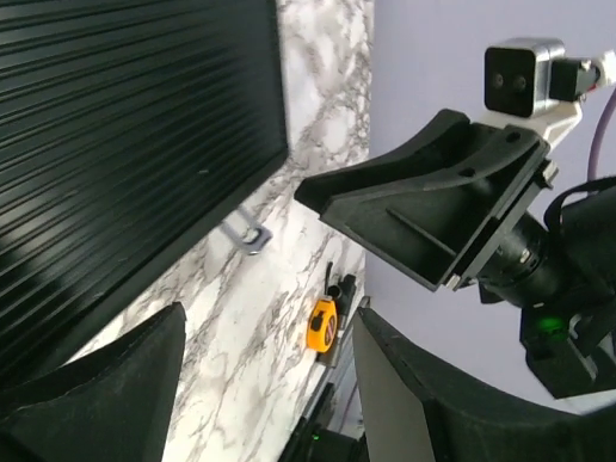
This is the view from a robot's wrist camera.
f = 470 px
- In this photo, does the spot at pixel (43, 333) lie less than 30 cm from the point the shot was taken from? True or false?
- True.
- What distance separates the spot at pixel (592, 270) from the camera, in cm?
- 29.5 cm.
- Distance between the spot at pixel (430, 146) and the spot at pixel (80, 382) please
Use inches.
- 9.6 in.
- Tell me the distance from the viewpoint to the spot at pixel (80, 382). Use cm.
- 8.3 cm.
